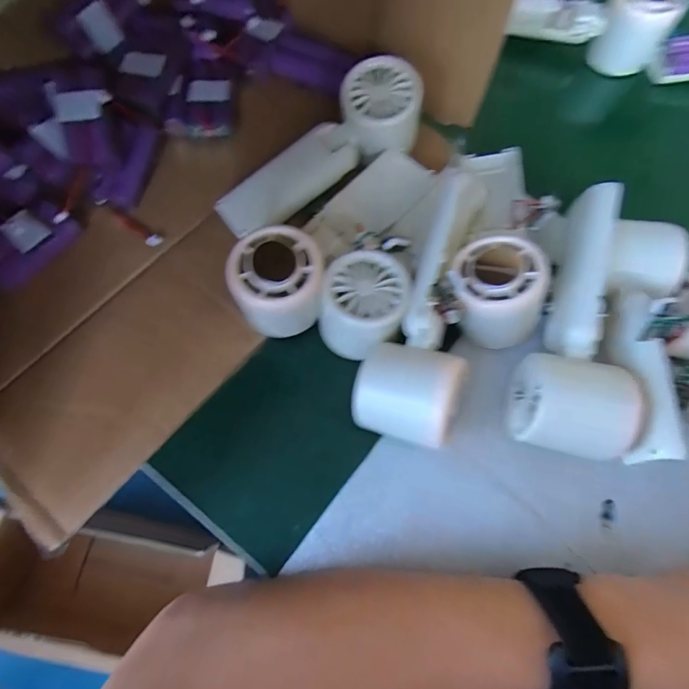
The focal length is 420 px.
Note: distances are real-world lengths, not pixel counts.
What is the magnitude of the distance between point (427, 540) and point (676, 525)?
0.490 feet

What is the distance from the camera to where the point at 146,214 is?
0.319 meters

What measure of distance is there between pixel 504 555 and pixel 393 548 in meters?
0.062

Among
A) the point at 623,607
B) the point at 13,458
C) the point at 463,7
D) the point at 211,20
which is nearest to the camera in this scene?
the point at 623,607

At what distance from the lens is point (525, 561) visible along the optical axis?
0.231 metres

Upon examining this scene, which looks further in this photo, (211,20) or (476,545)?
(211,20)

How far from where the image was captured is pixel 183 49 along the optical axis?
0.341 meters

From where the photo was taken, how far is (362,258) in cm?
26.1

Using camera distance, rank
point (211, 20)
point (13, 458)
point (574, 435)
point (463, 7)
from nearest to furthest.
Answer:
point (574, 435), point (13, 458), point (463, 7), point (211, 20)

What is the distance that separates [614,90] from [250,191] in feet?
1.245

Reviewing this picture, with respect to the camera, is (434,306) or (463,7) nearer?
(434,306)

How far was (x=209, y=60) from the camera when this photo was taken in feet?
1.163

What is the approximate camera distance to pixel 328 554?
0.248m

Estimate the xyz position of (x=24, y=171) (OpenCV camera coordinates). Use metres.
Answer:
(-0.233, -0.126, 0.305)

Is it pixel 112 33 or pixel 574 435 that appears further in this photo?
pixel 112 33

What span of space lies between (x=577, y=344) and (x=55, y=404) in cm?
33.2

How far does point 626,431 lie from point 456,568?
121 millimetres

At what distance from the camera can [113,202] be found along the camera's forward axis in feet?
1.023

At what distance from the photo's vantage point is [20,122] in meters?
0.289

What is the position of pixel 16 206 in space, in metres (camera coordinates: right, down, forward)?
(-0.232, -0.098, 0.296)

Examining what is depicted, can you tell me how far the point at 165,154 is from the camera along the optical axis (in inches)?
13.14

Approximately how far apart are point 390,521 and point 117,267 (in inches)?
10.49

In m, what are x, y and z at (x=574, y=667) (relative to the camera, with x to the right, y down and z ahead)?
(0.097, 0.136, 0.177)
